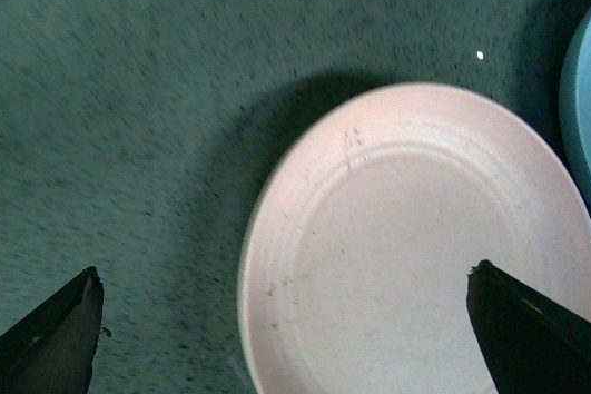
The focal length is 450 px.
The distance separating the cream-beige round plate at (x=421, y=180) from the fingertips is 193 mm.
Measured at the fingertips, my distance to the light blue plate at (x=579, y=77) is 298 mm.
